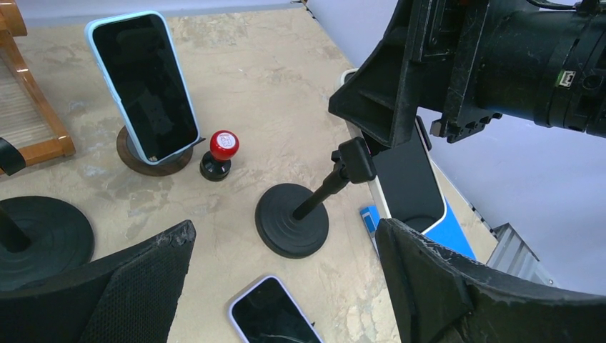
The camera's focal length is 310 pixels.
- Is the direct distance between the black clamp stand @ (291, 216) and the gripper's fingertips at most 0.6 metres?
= Yes.
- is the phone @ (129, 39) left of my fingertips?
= Yes.
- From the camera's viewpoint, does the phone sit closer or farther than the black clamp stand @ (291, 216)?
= closer
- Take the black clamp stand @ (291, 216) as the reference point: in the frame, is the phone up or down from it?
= up
